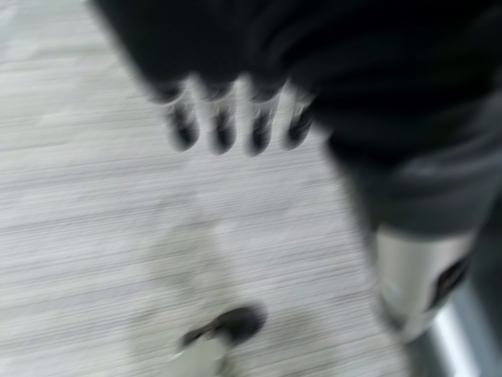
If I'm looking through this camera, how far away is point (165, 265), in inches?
Approximately 22.7in.
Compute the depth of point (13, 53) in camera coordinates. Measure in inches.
Approximately 28.9in.
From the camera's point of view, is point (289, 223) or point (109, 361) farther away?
Point (289, 223).
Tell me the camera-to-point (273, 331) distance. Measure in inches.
Approximately 22.1in.
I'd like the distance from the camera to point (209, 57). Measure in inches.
Approximately 2.8in.
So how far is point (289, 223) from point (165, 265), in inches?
Approximately 12.9in.
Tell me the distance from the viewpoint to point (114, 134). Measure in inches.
Approximately 26.8in.
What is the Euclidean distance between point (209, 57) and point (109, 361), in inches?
Approximately 24.8in.
